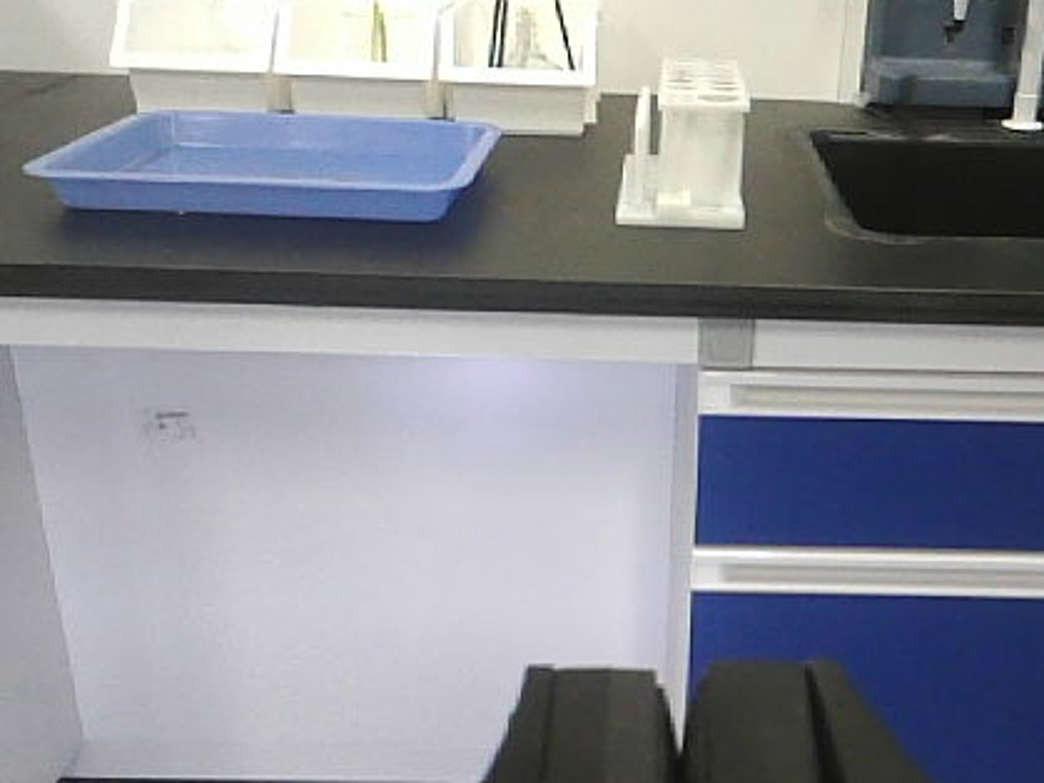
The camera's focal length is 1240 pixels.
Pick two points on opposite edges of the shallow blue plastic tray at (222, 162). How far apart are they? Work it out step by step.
Real size ≈ 32.6 cm
Edge pixels: (46, 155), (474, 172)
Size in pixels = √((474 - 46)² + (172 - 155)²) = 428 px
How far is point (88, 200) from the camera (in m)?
0.920
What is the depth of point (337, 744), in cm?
142.6
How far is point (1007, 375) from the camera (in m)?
0.874
